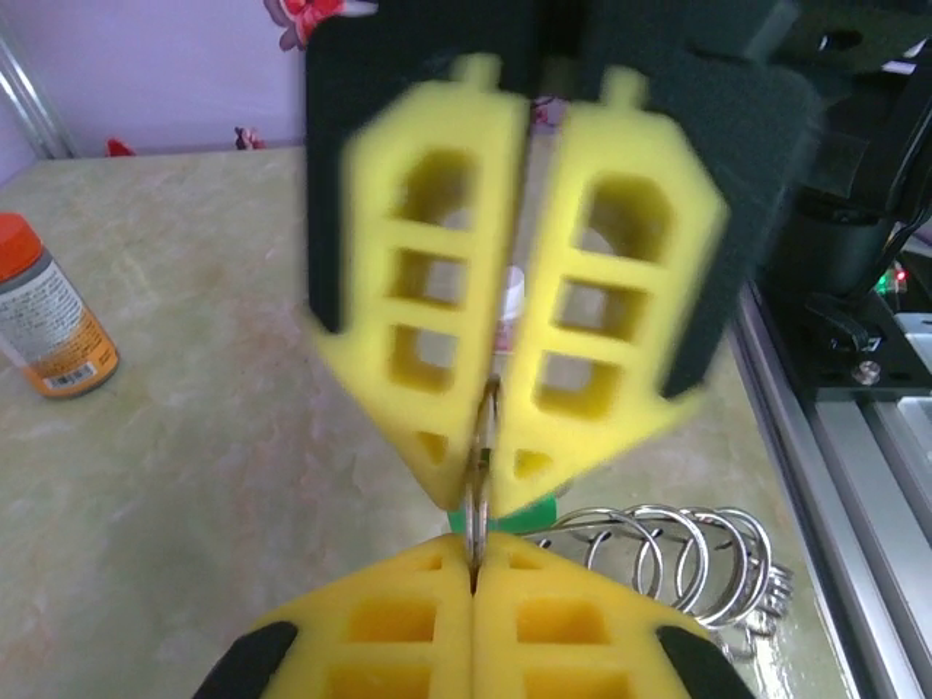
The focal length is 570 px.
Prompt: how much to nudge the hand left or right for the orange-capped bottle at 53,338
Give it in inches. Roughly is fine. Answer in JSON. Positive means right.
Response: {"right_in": -10}

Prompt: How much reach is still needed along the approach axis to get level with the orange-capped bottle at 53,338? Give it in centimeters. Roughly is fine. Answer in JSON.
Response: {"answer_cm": 23}

